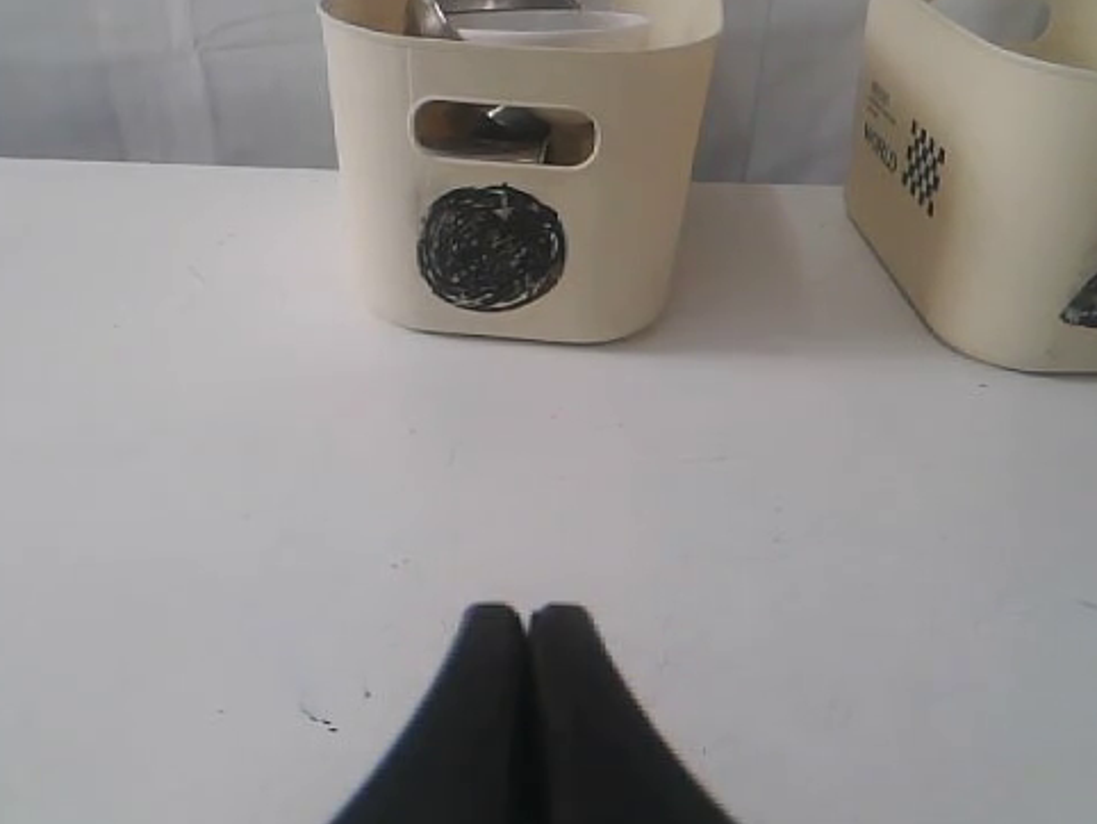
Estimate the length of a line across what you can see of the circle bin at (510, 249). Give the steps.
Real span ≈ 18.6 cm
Edge pixels: (334, 121), (696, 144)
Span in the image = √((696 − 334)² + (144 − 121)²) = 363 px
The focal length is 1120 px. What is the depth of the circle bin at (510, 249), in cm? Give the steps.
Depth = focal length × real span ÷ span in the image = 1120 × 18.6 ÷ 363 = 57.4 cm
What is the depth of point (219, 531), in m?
0.454
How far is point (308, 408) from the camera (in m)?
0.537
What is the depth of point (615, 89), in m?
0.535
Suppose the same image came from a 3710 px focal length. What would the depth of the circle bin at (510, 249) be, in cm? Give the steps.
Depth = focal length × real span ÷ span in the image = 3710 × 18.6 ÷ 363 = 190.1 cm
